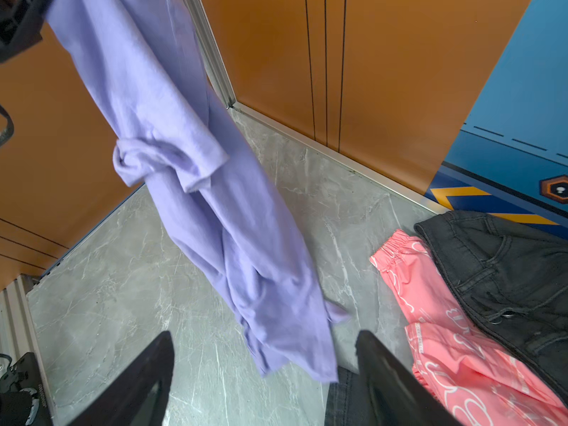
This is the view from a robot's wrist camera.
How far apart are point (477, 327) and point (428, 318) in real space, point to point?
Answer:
Close to 7 centimeters.
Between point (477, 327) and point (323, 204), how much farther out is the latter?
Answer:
About 14 centimeters.
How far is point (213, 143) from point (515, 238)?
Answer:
I'd say 46 centimeters.
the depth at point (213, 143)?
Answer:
I'd say 20 centimeters.
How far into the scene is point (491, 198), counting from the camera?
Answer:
42 centimeters or so.
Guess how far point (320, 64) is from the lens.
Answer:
45 centimeters from the camera.
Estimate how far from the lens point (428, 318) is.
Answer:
36 centimeters, roughly.
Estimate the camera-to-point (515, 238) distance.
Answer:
39 centimeters, roughly.
